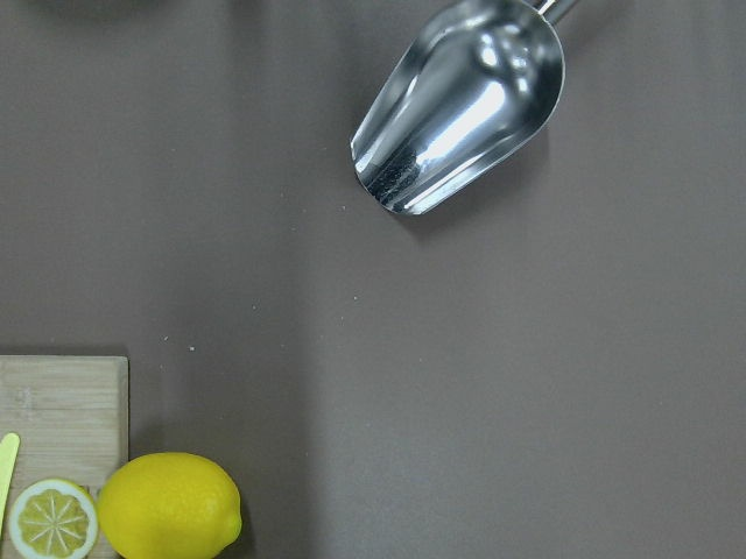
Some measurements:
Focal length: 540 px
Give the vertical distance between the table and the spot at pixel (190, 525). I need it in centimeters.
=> 5.4
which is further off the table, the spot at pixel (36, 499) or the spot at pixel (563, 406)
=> spot at pixel (36, 499)
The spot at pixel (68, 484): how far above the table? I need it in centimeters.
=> 1.9
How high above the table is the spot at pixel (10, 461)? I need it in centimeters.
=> 1.9
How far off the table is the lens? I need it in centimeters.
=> 37.2
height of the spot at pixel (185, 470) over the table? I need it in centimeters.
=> 4.0
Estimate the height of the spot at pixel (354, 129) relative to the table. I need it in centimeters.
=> 0.0
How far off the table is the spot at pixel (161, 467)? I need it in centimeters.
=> 4.1
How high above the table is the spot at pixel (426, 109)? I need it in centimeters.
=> 2.4
